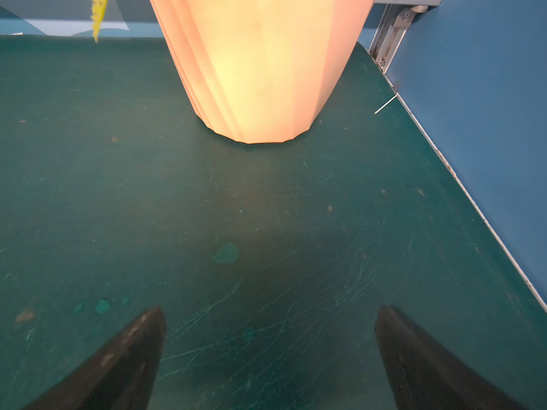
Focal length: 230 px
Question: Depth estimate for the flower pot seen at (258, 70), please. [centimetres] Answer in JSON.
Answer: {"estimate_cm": 16.5}

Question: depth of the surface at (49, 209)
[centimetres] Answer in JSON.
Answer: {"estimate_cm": 17.5}

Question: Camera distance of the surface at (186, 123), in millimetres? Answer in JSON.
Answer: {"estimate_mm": 237}

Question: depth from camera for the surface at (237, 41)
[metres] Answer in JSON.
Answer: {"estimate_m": 0.146}

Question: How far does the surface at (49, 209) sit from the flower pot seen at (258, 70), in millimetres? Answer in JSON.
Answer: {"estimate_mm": 190}

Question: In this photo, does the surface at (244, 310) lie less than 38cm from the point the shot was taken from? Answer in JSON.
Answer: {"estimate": true}

